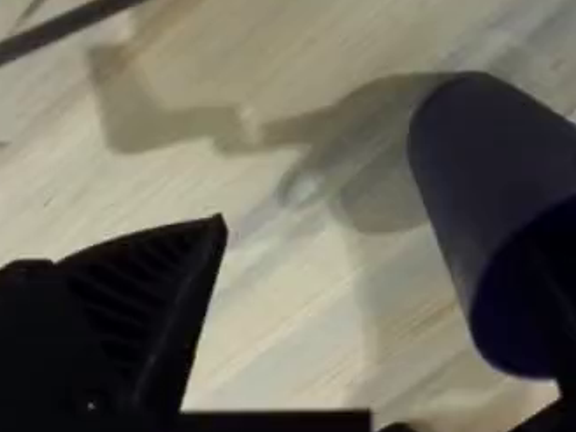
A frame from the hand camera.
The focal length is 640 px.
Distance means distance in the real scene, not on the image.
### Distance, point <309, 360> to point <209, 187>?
11.8 centimeters

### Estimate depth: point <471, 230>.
18.4 centimeters

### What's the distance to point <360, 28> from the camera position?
24.3 centimeters

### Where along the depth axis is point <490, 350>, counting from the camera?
19.2 centimeters

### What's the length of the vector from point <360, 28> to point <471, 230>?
10.0 centimeters

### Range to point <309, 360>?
33.8 centimeters

